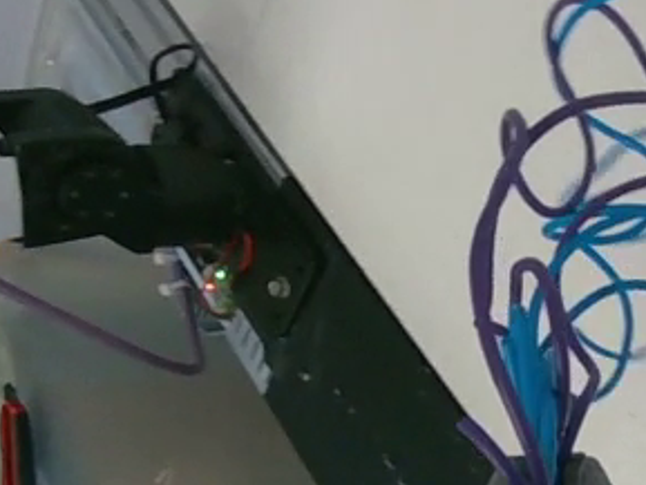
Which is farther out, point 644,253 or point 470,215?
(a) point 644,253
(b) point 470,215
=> (b)
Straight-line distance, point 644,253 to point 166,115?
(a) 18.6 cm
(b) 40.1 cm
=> (b)
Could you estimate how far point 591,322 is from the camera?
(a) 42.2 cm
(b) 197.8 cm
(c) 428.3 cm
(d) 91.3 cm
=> (a)
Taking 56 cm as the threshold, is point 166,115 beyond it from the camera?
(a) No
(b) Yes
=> (b)
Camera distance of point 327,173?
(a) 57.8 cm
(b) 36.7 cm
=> (a)
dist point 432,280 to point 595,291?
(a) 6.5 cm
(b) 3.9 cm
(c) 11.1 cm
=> (c)
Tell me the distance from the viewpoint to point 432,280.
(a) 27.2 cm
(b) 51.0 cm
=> (b)
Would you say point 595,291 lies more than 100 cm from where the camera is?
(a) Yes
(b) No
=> (b)
